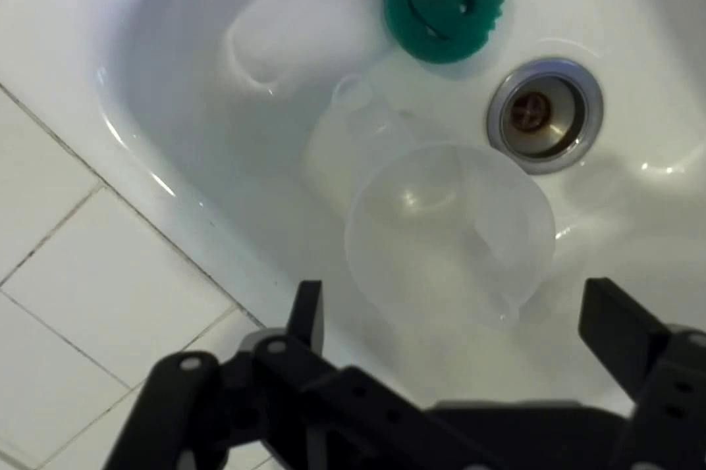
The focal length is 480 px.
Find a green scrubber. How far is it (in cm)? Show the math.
Position in the image: (442, 26)
Edges: (390, 30), (490, 30)
Apparent size = 490 - 390 = 100 px
Physical size ≈ 8.5 cm
Depth = focal length × physical size / apparent size = 480 × 8.5 / 100 = 40.8 cm
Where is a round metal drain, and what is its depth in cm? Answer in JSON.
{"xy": [544, 113], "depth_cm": 49.2}
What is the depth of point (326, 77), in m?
0.46
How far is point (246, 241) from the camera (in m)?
0.31
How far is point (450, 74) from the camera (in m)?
0.46
